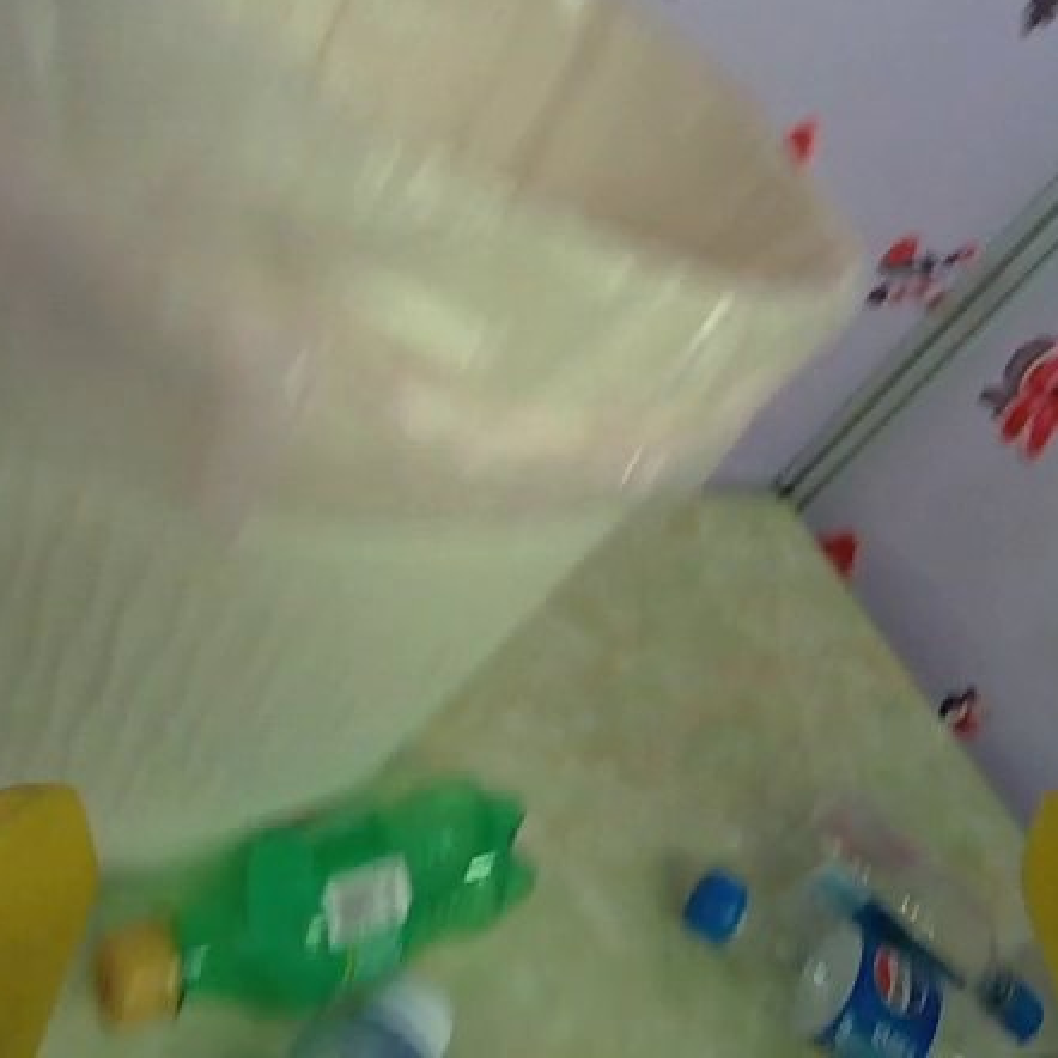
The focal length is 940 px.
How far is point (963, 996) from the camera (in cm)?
51.4
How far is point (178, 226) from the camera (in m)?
0.161
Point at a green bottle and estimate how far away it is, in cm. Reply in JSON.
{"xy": [319, 908], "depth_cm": 30.7}
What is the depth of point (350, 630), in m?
0.243
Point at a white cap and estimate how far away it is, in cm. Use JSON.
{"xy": [410, 1008], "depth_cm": 31.5}
